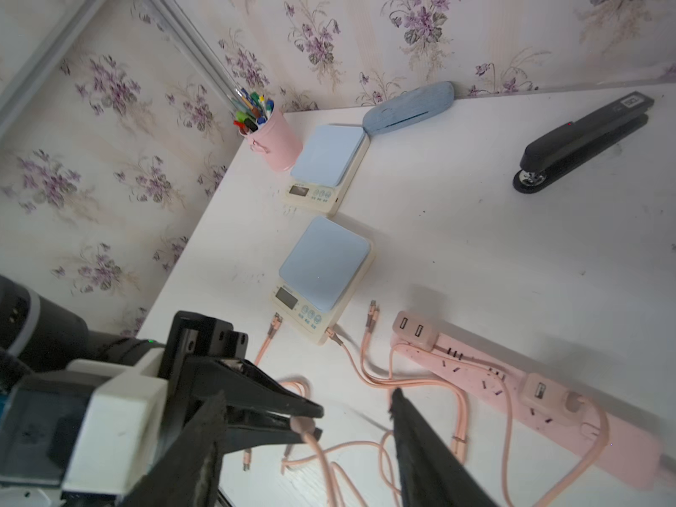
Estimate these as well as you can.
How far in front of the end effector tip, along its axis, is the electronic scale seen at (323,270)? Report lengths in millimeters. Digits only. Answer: 332
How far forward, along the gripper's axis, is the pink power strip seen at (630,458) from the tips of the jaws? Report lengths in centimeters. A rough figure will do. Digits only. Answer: 9
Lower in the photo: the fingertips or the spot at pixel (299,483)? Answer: the spot at pixel (299,483)
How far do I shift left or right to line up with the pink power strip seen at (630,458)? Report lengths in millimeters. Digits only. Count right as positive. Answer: 287
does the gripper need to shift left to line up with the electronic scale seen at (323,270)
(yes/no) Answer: no
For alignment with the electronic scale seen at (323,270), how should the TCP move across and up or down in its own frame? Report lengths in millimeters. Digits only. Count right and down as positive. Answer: (26, 139)
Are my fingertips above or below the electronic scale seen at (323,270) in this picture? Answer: below
